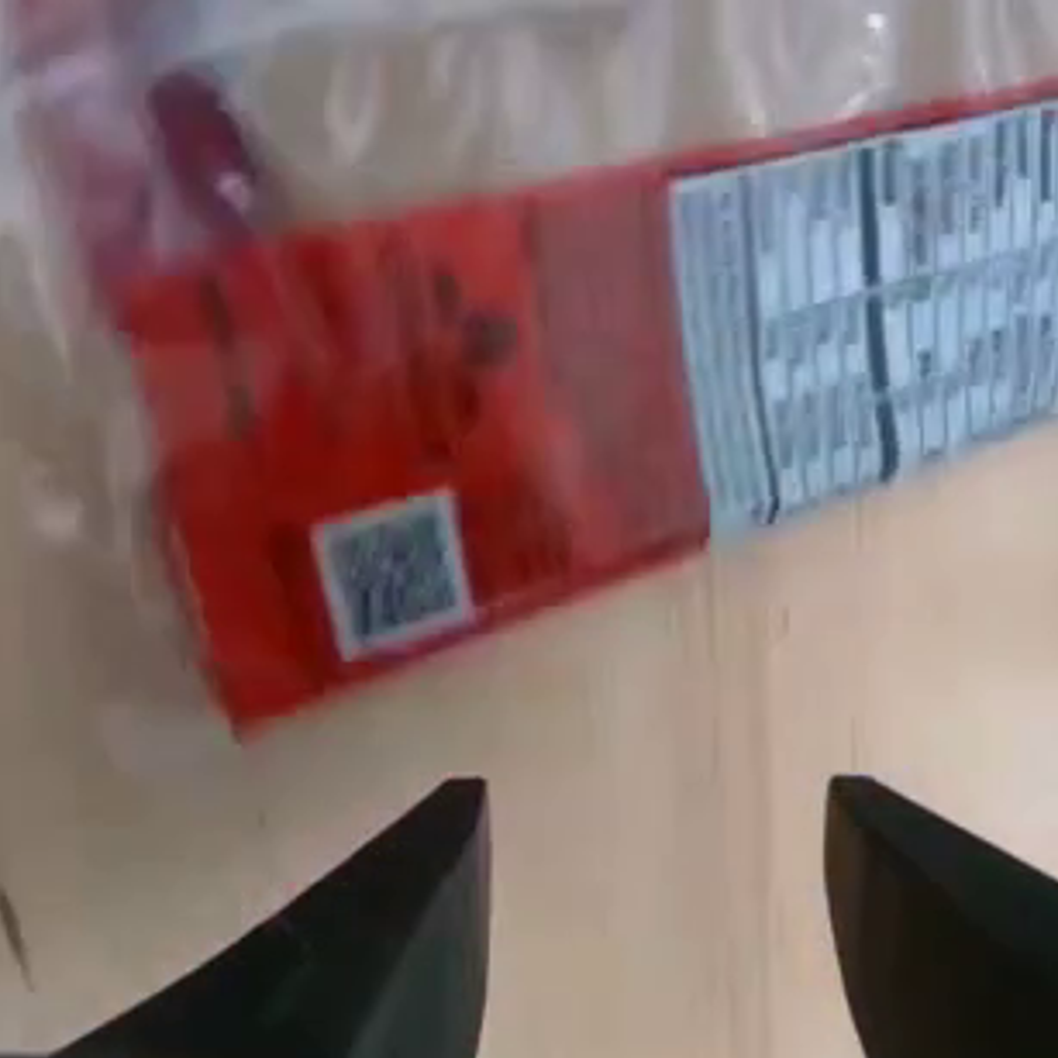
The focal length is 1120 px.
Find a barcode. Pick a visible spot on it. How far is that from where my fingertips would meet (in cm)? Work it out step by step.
Where the fingertips would meet: pixel (671, 816), depth: about 10.9 cm
Barcode: pixel (391, 553), depth: about 10.2 cm
Forward = object depth - fingertip depth = 10.2 - 10.9 = -0.7 cm
Right of the fingertips: about -2.6 cm
Down from the fingertips: about -2.5 cm
Distance = sqrt(forward^2 + right^2 + down^2) = sqrt((-0.7)^2 + (-2.6)^2 + (-2.5)^2) = 3.7 cm
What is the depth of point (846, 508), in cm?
14.1
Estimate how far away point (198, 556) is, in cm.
9.5
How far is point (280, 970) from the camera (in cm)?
6.6
